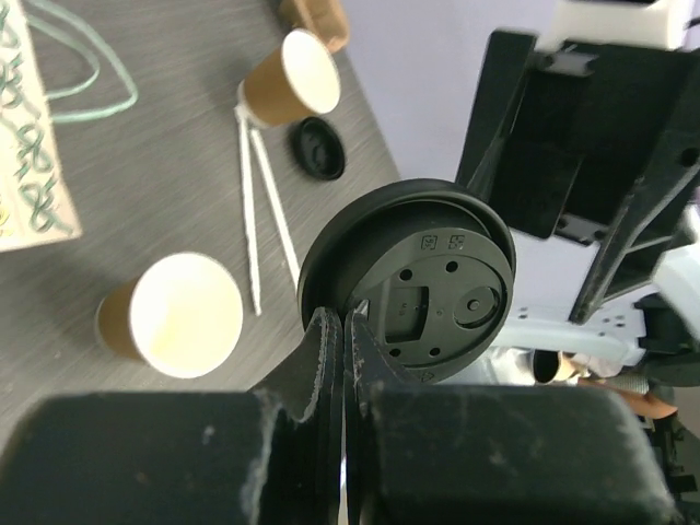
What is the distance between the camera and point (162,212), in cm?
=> 40.0 cm.
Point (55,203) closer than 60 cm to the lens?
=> Yes.
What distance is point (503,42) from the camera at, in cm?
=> 20.5 cm.
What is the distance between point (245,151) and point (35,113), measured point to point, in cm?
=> 26.7 cm.
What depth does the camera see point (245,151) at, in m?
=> 0.490 m.
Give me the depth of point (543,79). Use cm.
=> 20.8 cm.
